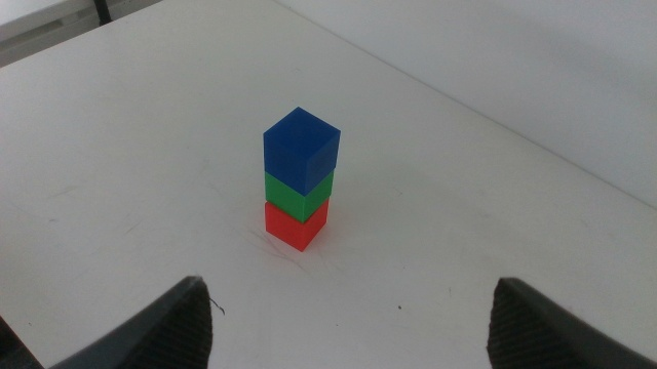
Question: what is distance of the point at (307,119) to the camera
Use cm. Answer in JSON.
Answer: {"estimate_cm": 42.7}

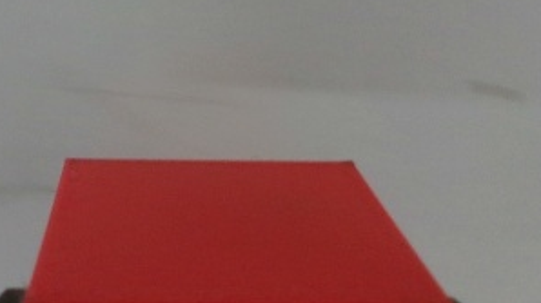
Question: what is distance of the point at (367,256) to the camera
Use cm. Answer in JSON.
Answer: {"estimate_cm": 12.5}

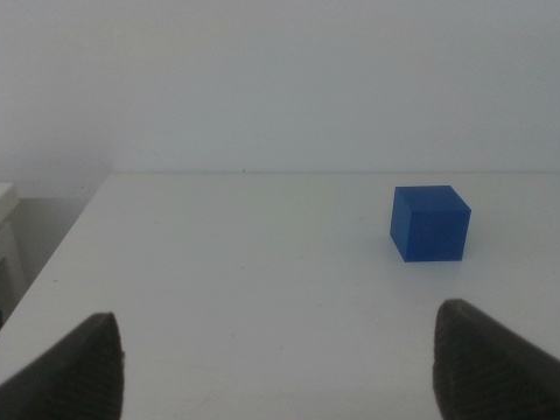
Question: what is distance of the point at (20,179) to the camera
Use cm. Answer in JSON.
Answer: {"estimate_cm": 65.6}

